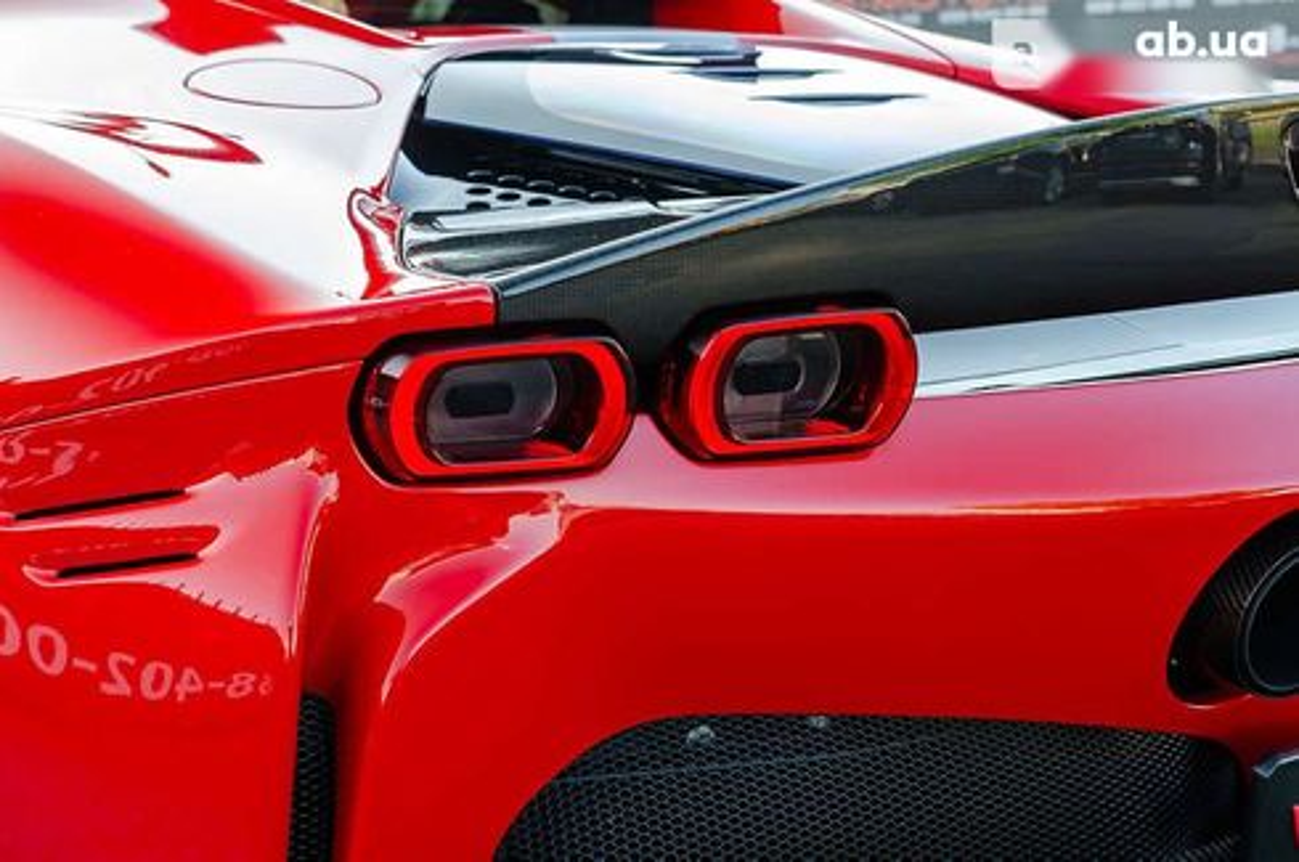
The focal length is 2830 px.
[request] Which is nearer in depth, the side air vent @ (x=314, y=783) or the surface at (x=793, y=163)? Return JSON.
[reply] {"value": "side air vent @ (x=314, y=783)"}
[request] At what distance from the camera does the black mesh grille @ (x=886, y=791) appear? Report lengths in metres. Return JSON.
[reply] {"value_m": 1.93}
[request] Given 4.3 metres, is the taillight housing @ (x=497, y=409) nearer the camera than that? Return JSON.
[reply] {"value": true}
[request] What's the camera's distance to the surface at (x=96, y=677)? Report lengths in metres. Return JSON.
[reply] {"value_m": 1.64}
